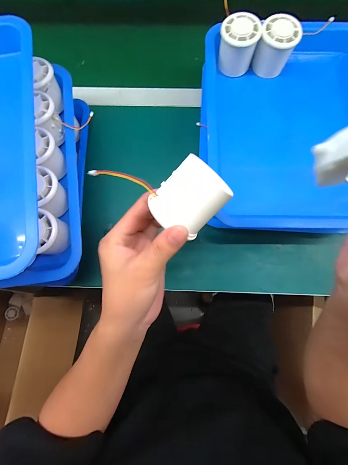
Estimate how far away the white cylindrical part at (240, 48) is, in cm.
33.5
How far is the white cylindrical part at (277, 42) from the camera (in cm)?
33.6
